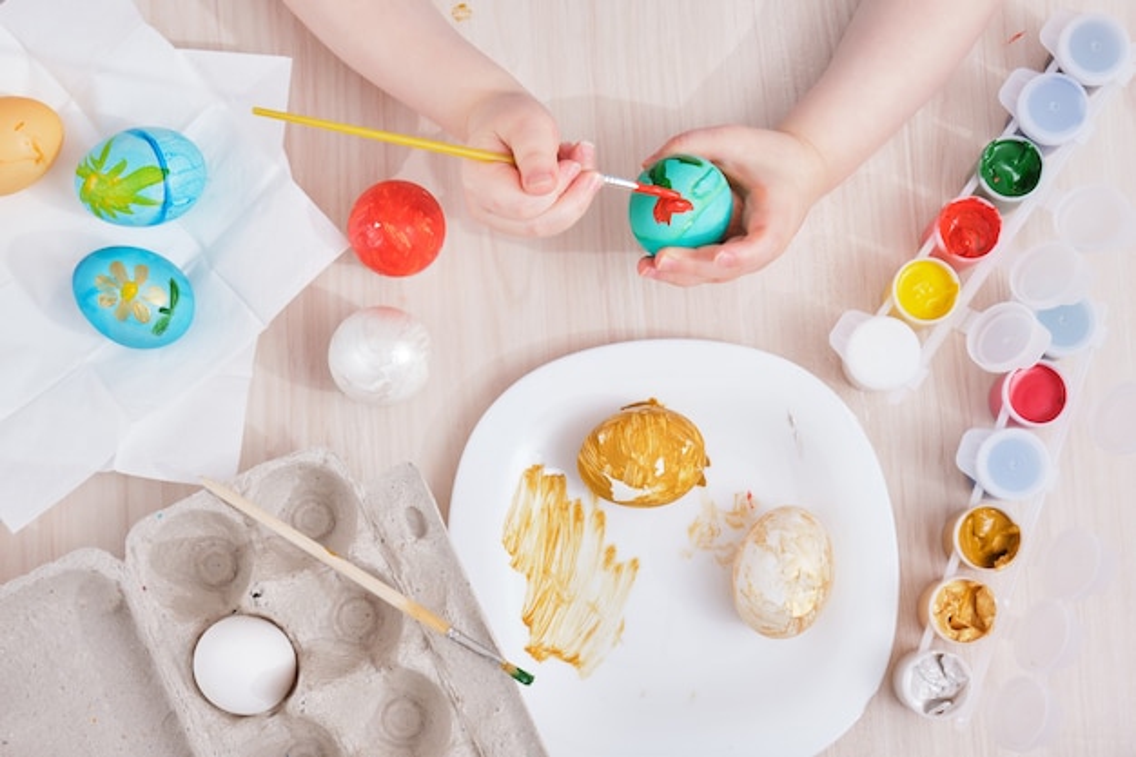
Confirm or deny: the gold painted egg at column 783, row 572 is wider than 3 centimeters.
[A] No [B] Yes
[B] Yes
Not the length, the width: how wide is the paint jar at column 877, row 351?
[A] 3.5 centimeters [B] 8.7 centimeters [C] 13.6 centimeters [D] 5.5 centimeters
[A] 3.5 centimeters
Longest visible extent of the paintbrush at column 445, row 147?
[A] 25.2 centimeters [B] 11.9 centimeters [C] 17.3 centimeters
[C] 17.3 centimeters
Planning a pinch grasp on the turquoise painted egg at column 140, row 176: how wide is it?
[A] 18.1 centimeters [B] 11.1 centimeters [C] 4.2 centimeters [D] 6.8 centimeters
[C] 4.2 centimeters
